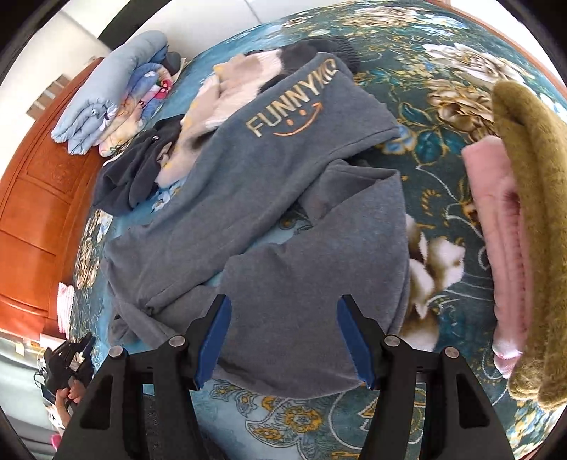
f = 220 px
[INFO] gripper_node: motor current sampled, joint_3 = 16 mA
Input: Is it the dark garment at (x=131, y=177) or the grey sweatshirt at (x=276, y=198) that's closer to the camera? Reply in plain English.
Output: I'd say the grey sweatshirt.
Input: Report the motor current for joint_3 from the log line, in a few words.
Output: 16 mA
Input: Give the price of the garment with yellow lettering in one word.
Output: Unknown
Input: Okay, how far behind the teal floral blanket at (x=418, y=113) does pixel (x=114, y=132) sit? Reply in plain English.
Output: Roughly 489 mm.
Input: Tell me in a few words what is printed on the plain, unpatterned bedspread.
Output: It's not plain; it has flowers
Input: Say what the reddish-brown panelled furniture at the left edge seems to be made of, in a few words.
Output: Wood, it seems
